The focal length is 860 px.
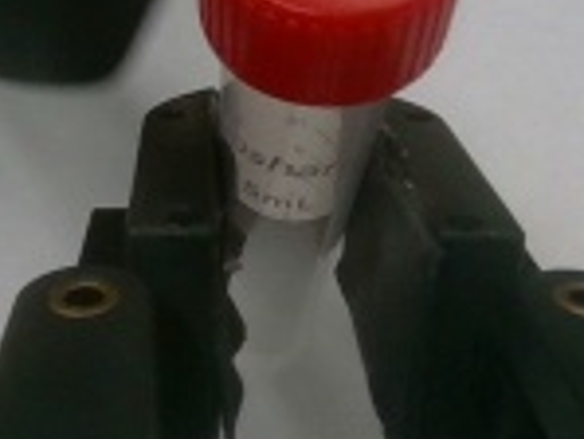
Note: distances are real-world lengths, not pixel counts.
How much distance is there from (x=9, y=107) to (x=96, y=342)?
19.5 centimetres

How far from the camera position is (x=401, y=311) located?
83 millimetres

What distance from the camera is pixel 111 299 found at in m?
0.069

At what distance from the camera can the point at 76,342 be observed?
0.065 metres

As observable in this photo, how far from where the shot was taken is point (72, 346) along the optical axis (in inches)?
2.53

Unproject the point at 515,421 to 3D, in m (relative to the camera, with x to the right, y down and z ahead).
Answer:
(0.019, 0.017, 0.079)

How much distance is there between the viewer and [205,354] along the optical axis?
7.8 cm

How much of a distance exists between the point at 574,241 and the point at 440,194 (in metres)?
0.166

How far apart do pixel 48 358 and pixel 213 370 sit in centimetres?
2.0

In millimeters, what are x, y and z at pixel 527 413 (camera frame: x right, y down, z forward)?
(19, 16, 76)

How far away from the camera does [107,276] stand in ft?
0.235

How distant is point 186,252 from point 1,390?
0.020 metres

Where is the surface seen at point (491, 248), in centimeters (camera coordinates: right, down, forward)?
(1.7, 0.2, 7.6)

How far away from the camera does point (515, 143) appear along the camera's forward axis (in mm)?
251

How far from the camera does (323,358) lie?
21.3cm

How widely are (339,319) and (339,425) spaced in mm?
26

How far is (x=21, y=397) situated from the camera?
0.058 metres
